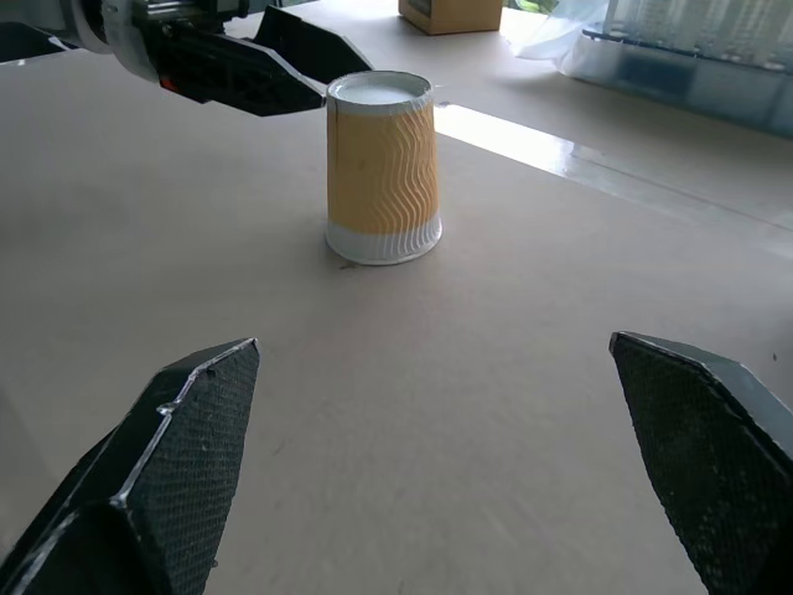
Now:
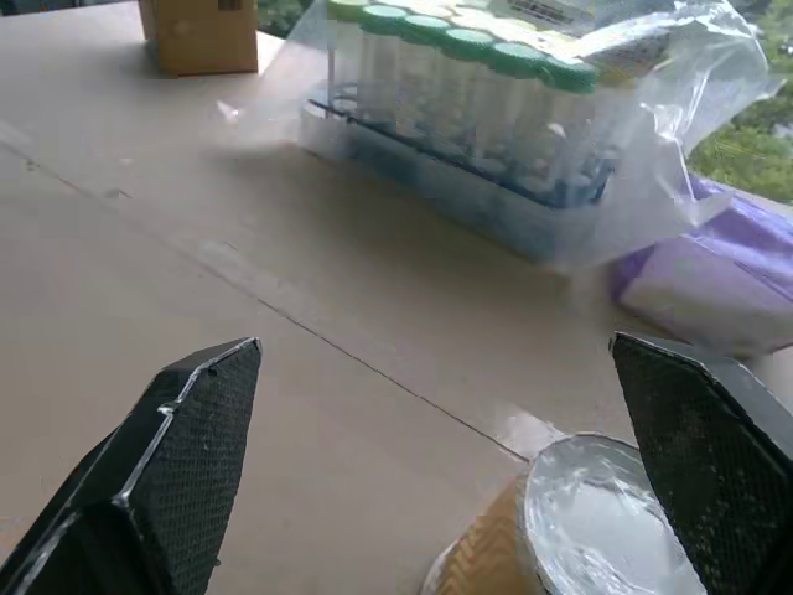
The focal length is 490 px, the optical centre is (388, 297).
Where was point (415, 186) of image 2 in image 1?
[687, 94]
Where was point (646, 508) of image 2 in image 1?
out of view
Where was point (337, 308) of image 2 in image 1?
[649, 168]
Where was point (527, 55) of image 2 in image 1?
out of view
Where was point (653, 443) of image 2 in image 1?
on the gripper
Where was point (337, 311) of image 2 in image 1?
[651, 170]
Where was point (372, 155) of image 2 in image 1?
[644, 72]
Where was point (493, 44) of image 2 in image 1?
out of view
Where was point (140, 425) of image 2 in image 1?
on the gripper
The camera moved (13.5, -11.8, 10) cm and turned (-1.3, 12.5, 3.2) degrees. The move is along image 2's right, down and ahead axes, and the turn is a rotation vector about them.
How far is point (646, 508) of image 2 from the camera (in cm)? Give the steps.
In image 1: out of view, so can't triangulate
Depth ≈ 12.1 cm
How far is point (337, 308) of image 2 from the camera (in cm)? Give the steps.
In image 1: (649, 168)
Lens distortion: small
Corrected for the turn = (649, 168) rotated by (1.3, -12.5, -3.2) degrees = (518, 157)
Shift in x = 518 − 337 = 181 px
Pixels from centre = 518 − 388 = 130 px
Depth = (focal length × move right − pixels from centre × move ahead) / shift = (490 × 13.5 − 130 × 10) / 181 = (6615 − 1300) / 181 = 5315 / 181 = 29.4 cm
